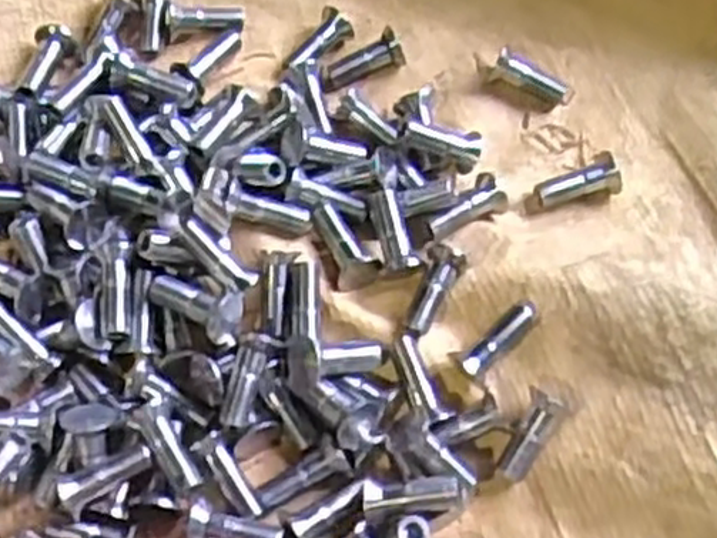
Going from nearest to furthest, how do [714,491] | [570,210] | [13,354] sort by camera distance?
[714,491]
[13,354]
[570,210]

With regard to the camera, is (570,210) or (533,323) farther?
(570,210)

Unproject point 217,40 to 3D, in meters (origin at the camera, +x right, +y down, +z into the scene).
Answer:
(-0.065, -0.105, 0.459)

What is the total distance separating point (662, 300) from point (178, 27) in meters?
0.245

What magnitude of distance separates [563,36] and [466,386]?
0.182m

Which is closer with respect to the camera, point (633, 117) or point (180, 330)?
point (180, 330)

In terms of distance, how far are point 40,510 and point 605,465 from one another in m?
0.209

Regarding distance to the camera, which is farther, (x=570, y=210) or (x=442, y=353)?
(x=570, y=210)

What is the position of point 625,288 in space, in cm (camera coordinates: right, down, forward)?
(10.1, 0.8, 38.6)

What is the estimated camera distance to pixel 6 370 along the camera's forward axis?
0.385 meters

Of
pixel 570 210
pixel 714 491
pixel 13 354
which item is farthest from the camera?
pixel 570 210

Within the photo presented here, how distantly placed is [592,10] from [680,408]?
0.652 ft

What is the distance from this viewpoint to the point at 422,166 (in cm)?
44.1

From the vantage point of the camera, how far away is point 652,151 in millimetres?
455

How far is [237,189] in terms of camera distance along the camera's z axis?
0.410 m

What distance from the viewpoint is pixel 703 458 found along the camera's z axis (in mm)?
351

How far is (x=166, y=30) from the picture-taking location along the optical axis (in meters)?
0.460

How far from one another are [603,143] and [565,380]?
0.413ft

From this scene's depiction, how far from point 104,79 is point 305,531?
212 millimetres

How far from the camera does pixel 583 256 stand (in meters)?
0.406

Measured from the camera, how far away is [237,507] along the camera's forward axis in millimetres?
369

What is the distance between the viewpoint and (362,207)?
0.421 meters

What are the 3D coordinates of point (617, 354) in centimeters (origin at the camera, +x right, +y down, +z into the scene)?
(9.7, 3.2, 38.1)
